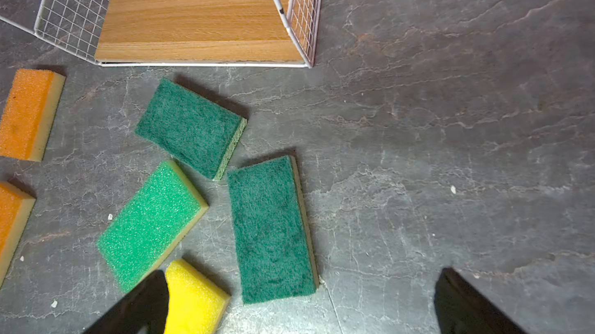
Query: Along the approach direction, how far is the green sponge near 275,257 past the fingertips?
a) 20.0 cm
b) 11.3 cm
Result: b
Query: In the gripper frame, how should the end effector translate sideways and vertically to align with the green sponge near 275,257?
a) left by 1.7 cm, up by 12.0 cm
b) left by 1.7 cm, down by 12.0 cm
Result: b
